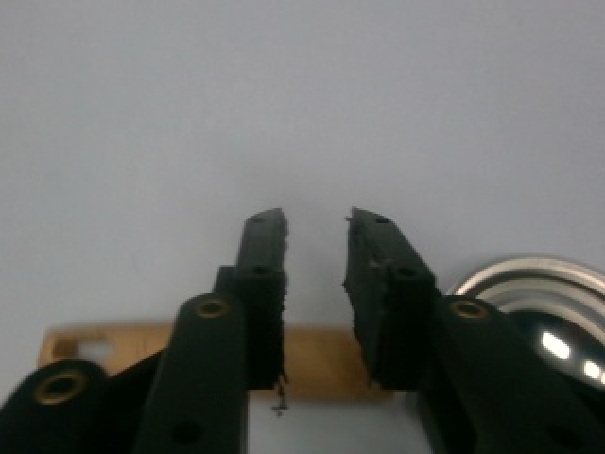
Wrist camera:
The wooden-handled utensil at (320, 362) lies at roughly 0.146 m from the camera.
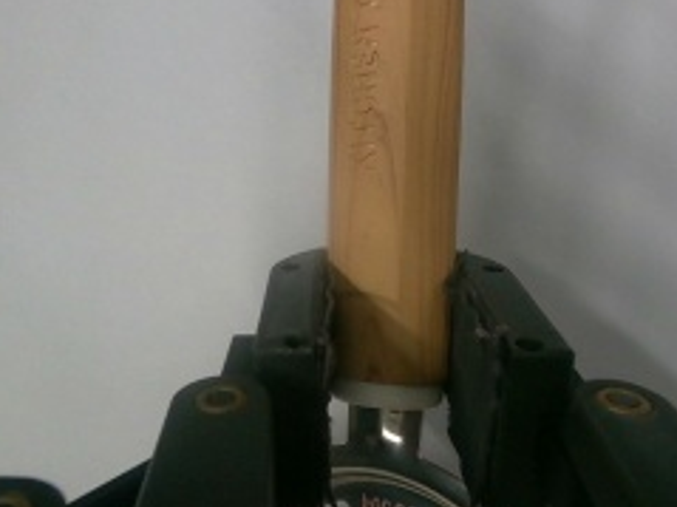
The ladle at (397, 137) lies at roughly 0.094 m from the camera.
